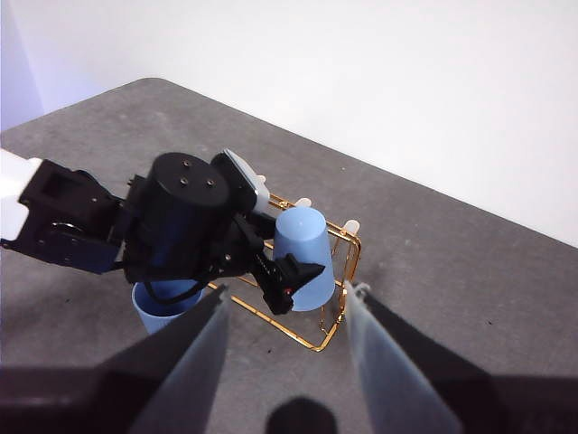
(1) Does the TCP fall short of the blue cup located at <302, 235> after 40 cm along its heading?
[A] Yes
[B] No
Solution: [B]
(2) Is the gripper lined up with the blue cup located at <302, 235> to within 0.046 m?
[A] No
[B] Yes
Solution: [A]
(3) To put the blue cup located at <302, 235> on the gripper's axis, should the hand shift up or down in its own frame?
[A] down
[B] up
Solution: [A]
